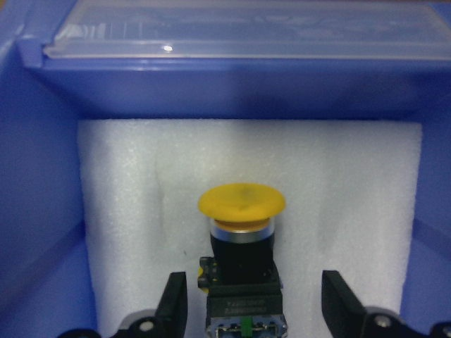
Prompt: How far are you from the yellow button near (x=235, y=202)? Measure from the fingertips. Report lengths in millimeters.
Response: 49

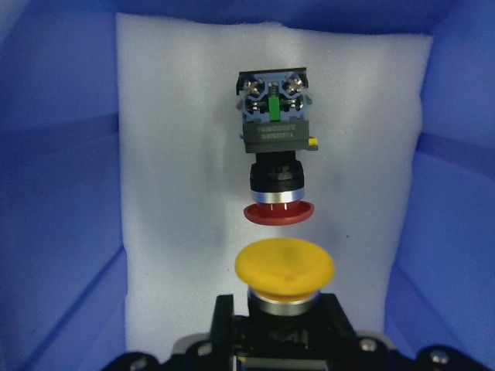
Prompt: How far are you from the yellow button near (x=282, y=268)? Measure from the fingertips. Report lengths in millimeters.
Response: 31

